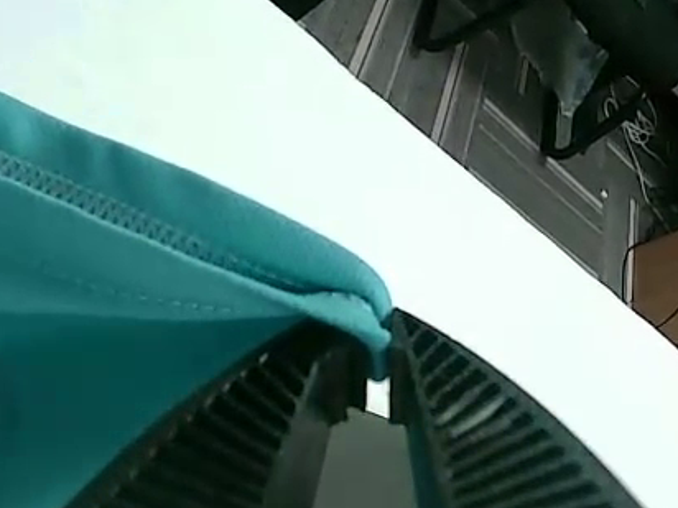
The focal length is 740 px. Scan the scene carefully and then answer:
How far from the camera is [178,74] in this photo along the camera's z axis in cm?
33.5

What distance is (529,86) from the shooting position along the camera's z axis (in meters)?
1.912

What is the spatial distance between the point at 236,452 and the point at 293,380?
19 millimetres

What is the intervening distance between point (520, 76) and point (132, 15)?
1713 millimetres

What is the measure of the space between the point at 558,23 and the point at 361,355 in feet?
6.751

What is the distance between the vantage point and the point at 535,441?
96 millimetres

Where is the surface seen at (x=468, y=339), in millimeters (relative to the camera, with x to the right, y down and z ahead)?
(68, 45, 387)

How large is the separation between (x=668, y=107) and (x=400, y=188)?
217.2cm

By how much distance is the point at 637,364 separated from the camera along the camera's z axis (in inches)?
18.53

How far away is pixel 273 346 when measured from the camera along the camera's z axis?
0.416 feet

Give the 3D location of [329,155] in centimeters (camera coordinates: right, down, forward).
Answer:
(-0.5, -5.0, 37.2)

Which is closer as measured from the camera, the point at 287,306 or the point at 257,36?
the point at 287,306

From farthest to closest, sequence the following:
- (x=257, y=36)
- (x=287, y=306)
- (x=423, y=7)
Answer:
(x=423, y=7) > (x=257, y=36) > (x=287, y=306)

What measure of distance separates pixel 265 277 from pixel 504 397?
5.4cm

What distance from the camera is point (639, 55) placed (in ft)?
4.839

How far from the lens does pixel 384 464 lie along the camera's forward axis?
0.267 m

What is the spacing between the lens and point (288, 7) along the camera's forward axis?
41.15 inches

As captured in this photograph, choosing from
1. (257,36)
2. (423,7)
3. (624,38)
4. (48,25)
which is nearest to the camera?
(48,25)

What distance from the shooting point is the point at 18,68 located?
0.962 ft

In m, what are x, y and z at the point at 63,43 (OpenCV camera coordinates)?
(-0.110, -0.084, 0.307)

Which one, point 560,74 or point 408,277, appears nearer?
point 408,277

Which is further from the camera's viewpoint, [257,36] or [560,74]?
[560,74]

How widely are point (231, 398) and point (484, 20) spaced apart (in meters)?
1.583
